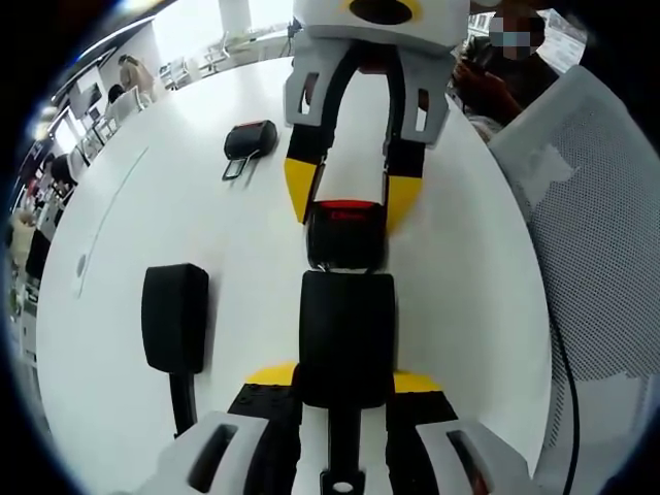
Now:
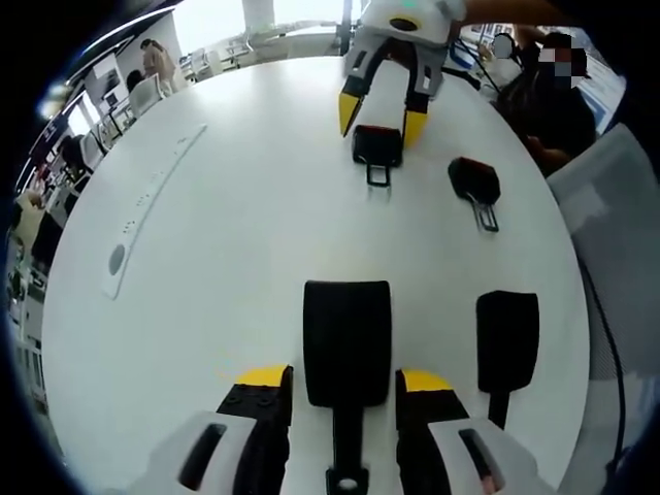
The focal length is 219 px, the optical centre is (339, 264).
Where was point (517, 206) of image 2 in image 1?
hidden
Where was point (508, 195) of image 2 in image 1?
hidden
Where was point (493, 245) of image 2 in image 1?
hidden
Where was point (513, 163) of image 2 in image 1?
hidden
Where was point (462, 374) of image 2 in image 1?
hidden
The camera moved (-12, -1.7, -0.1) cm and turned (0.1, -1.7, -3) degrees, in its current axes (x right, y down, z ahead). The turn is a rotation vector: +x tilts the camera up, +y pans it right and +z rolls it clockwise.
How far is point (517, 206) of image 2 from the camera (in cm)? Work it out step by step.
Same point in image 1: hidden, so can't triangulate
Depth ≈ 18.8 cm
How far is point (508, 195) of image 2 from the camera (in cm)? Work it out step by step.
Same point in image 1: hidden, so can't triangulate
Depth ≈ 19.4 cm
